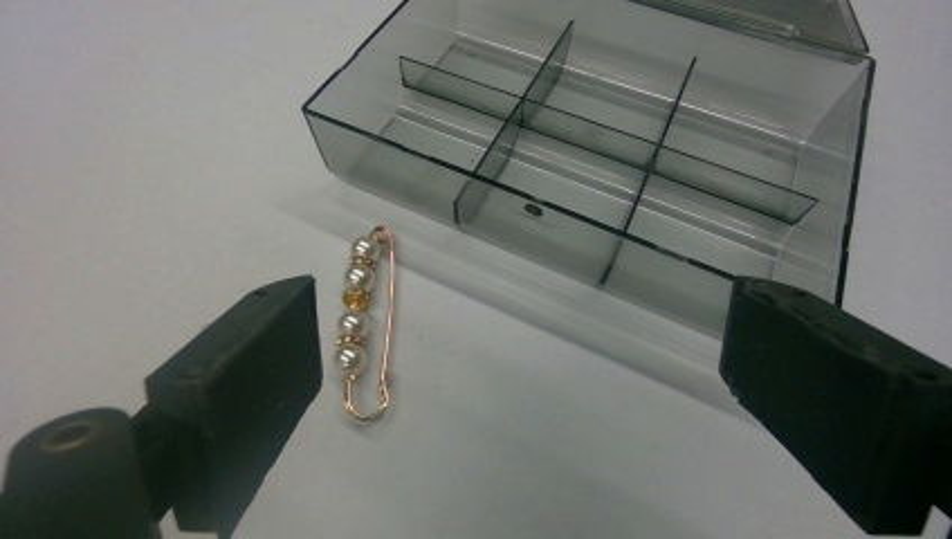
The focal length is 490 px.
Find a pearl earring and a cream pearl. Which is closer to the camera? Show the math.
Pearl earring: at (364, 248), depth ~ 18.9 cm
Cream pearl: at (351, 353), depth ~ 16.8 cm
Comparison: 16.8 < 18.9
Answer: cream pearl
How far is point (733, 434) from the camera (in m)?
0.162
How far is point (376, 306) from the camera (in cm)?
18.4
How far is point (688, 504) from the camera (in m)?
0.152
